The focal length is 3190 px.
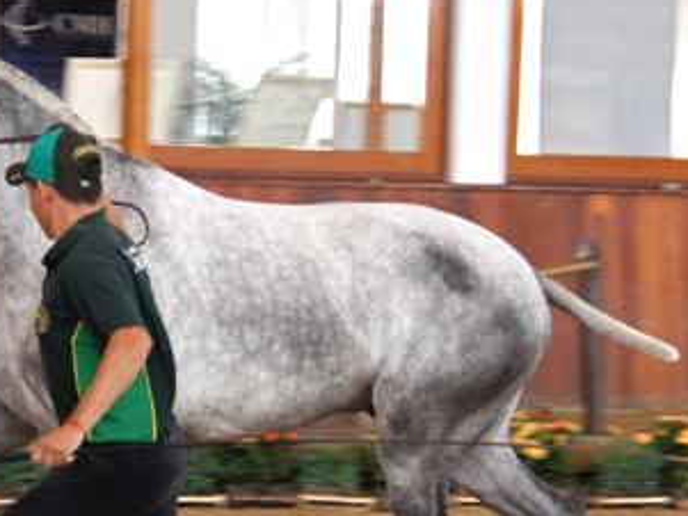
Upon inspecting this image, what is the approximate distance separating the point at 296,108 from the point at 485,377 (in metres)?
12.1

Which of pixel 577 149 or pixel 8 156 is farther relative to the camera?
pixel 577 149

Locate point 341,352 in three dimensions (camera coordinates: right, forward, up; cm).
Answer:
(-1, 907, -27)

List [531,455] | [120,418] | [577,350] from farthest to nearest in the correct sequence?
[577,350] > [531,455] > [120,418]

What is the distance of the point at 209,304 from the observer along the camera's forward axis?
343 inches

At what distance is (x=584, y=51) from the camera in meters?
22.0

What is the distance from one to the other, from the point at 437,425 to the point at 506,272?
528mm

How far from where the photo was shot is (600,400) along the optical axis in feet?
53.2

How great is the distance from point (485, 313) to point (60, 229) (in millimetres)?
2719

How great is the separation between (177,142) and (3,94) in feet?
39.3

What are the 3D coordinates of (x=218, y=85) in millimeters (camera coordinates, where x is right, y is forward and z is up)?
(-833, 21190, 1144)

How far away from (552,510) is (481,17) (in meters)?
11.9

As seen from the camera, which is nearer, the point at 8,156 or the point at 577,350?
the point at 8,156

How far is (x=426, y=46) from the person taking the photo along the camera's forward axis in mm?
21393

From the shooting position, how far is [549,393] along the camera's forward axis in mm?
20712

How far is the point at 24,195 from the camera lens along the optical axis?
8.78 metres

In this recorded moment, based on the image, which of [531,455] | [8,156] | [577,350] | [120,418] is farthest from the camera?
[577,350]

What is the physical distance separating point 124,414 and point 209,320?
1.98 m

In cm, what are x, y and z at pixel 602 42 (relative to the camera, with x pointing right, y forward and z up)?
(178, 2215, 149)

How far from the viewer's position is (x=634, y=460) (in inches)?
618

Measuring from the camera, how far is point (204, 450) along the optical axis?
15.1 meters

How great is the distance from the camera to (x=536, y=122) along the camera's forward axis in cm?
2171

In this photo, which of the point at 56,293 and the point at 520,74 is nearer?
the point at 56,293
